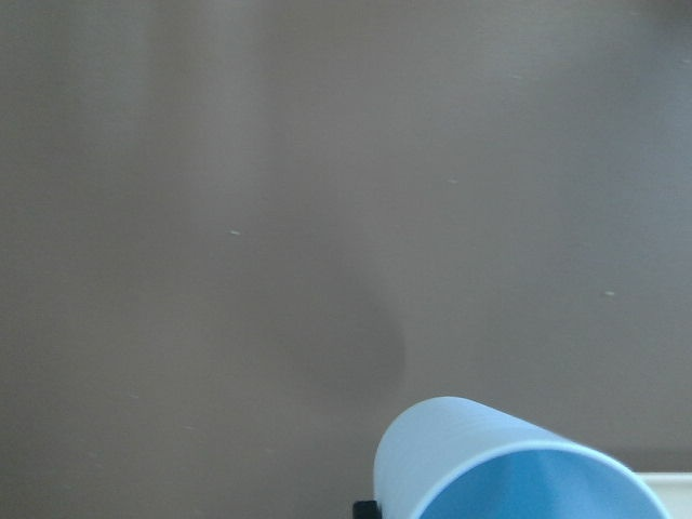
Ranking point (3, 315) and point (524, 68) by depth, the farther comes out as point (524, 68).
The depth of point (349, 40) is 26.8 centimeters.
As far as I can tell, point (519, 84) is 27.8 centimeters from the camera.
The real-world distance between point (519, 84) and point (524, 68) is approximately 1.0 centimeters.
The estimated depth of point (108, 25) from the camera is 25.4 centimeters.
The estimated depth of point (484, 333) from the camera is 26.8 centimeters.
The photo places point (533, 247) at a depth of 27.4 centimeters.
